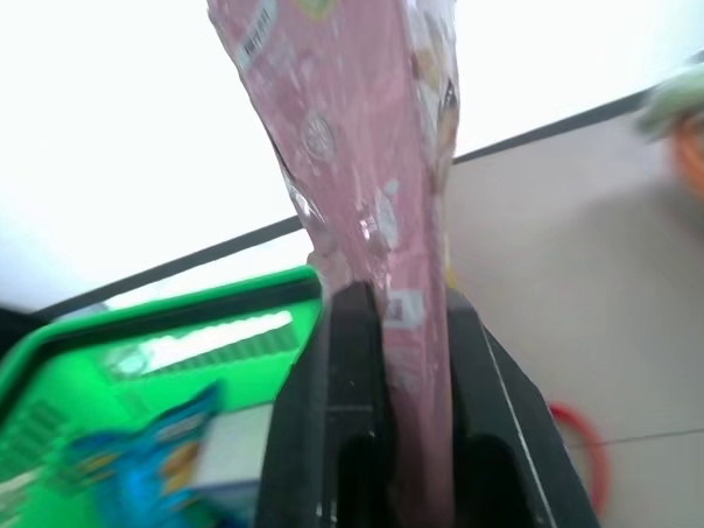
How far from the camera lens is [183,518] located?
0.327 metres

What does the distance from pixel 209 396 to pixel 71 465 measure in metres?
0.119

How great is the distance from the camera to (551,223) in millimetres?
455

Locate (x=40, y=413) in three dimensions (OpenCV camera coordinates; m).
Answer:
(-0.254, 0.122, 0.365)

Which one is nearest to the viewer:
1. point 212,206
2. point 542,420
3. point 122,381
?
point 542,420

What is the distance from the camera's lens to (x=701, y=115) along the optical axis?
0.400 meters

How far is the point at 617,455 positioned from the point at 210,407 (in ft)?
0.986

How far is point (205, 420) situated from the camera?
0.376m

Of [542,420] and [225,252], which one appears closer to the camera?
[542,420]

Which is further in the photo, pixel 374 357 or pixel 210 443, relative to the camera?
pixel 210 443

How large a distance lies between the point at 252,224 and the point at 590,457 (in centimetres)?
62.6

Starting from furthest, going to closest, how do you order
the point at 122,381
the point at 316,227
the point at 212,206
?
the point at 212,206
the point at 122,381
the point at 316,227

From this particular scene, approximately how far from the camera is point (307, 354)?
0.066 meters

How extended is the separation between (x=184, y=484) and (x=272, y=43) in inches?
13.25

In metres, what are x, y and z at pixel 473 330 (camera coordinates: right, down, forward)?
(0.019, 0.010, 0.071)

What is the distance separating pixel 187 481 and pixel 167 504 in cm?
2.1

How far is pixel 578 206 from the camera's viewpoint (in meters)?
0.455

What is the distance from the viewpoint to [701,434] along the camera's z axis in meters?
0.269

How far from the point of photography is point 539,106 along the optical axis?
62.8cm

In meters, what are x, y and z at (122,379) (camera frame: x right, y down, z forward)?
(-0.207, 0.105, 0.409)

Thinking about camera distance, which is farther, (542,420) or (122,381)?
(122,381)

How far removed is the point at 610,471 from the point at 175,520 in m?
0.296

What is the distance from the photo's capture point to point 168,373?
1.312 ft
